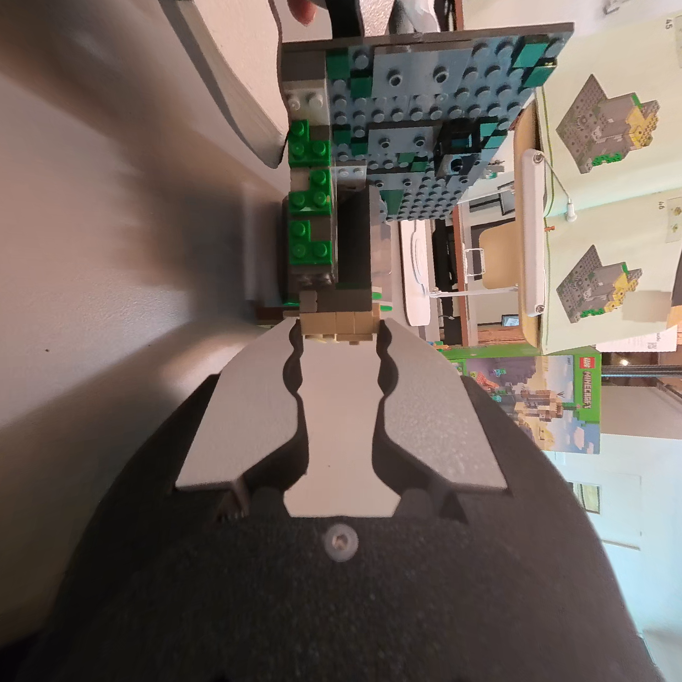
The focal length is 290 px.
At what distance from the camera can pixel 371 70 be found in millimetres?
101

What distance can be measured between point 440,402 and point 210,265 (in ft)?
0.389

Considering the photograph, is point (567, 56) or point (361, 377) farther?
point (567, 56)

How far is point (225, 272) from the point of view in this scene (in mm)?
144

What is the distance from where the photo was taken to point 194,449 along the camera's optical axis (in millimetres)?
69

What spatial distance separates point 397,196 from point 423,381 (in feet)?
0.445

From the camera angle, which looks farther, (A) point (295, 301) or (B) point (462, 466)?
(A) point (295, 301)

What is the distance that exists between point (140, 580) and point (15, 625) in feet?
0.249

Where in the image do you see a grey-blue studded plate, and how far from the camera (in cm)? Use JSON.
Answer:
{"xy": [424, 111], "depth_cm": 11.9}

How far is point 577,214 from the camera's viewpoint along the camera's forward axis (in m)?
0.374

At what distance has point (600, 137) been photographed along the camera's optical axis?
0.341m

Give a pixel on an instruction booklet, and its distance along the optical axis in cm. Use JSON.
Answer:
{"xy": [609, 184], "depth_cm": 35.2}

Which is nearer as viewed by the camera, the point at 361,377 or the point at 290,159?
the point at 290,159

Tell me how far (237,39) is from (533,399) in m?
0.624

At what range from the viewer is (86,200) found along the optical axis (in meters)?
0.096

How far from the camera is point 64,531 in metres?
0.087

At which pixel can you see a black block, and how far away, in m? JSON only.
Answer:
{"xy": [457, 144], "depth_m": 0.125}

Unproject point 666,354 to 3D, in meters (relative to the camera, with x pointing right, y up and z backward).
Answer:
(4.077, -0.167, -3.583)

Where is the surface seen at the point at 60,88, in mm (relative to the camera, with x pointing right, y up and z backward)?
(-90, 81, -92)

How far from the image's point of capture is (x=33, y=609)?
8.0cm
